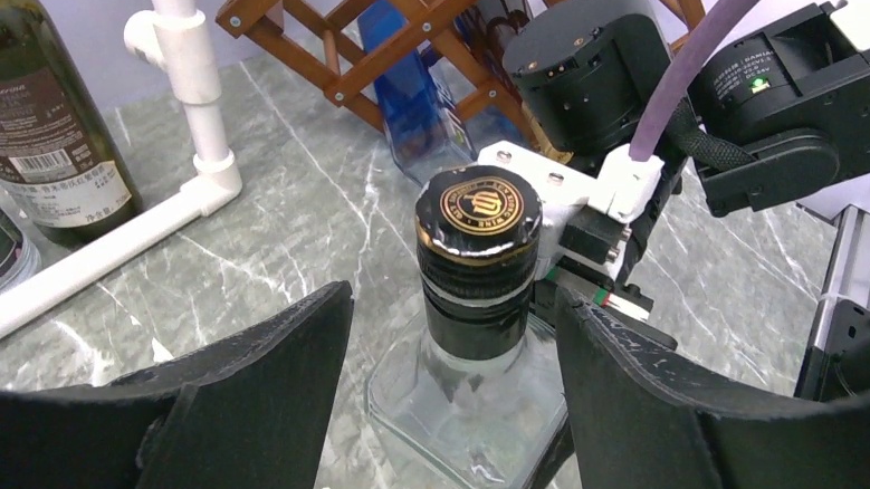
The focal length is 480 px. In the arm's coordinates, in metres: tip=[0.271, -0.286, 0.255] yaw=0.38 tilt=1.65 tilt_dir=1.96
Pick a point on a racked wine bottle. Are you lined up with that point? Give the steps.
Racked wine bottle: pixel (64, 173)
Where the gripper would land if lowered straight down: (452, 295)
Error right in the image: about -0.263 m
Error up in the image: about 0.171 m
Image right, in the arm's axes = (cos(yaw), sin(yaw)) = (cos(0.38), sin(0.38)) = (0.929, 0.371)
Image up, in the arm's axes = (-sin(yaw), cos(yaw)) = (-0.371, 0.929)
Move = error right * image right + error up * image up = -0.263 * (0.929, 0.371) + 0.171 * (-0.371, 0.929) = (-0.308, 0.061) m
Target = tip + move = (0.271, -0.286) + (-0.308, 0.061) = (-0.037, -0.225) m
Length of the move = sqrt((-0.308)^2 + 0.061^2) = 0.314 m
Lined up (within 0.02 m)? 0.314 >= 0.02, so no
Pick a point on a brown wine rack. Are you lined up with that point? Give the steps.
Brown wine rack: pixel (261, 0)
Where the gripper would land if lowered straight down: (452, 295)
Error right in the image: about -0.153 m
Error up in the image: about 0.296 m
Image right, in the arm's axes = (cos(yaw), sin(yaw)) = (cos(0.38), sin(0.38)) = (0.929, 0.371)
Image up, in the arm's axes = (-sin(yaw), cos(yaw)) = (-0.371, 0.929)
Move = error right * image right + error up * image up = -0.153 * (0.929, 0.371) + 0.296 * (-0.371, 0.929) = (-0.252, 0.218) m
Target = tip + move = (0.271, -0.286) + (-0.252, 0.218) = (0.019, -0.068) m
Length of the move = sqrt((-0.252)^2 + 0.218^2) = 0.333 m
Lined up (within 0.02 m)? 0.333 >= 0.02, so no
